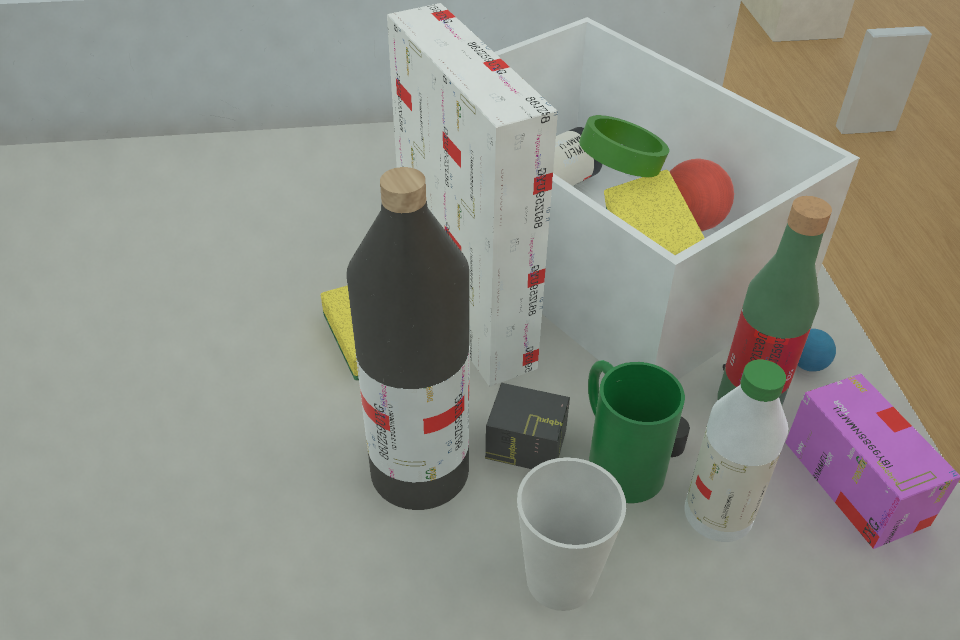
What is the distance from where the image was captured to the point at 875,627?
0.702 meters

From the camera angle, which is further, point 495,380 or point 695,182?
point 695,182

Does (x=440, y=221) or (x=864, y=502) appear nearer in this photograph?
(x=864, y=502)

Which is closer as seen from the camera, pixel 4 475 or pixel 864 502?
pixel 864 502

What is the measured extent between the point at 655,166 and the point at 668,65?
0.154 meters

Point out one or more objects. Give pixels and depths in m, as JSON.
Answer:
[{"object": "cup", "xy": [570, 518], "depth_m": 0.720}]

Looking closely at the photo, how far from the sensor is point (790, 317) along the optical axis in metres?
0.752

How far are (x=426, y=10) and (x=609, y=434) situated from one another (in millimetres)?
413

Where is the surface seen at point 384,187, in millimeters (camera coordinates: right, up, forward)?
(-62, 86, 587)

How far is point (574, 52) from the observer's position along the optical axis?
1091 mm

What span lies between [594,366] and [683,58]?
25.26 inches

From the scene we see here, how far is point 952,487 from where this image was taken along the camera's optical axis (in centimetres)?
72.9

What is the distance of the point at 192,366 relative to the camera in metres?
0.895

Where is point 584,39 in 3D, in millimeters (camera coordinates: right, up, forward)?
(126, 338, 1090)

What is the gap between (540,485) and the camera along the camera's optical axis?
688 millimetres

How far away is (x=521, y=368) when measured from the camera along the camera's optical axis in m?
0.884

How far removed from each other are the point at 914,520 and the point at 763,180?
15.29 inches

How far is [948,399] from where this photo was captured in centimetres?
199.1
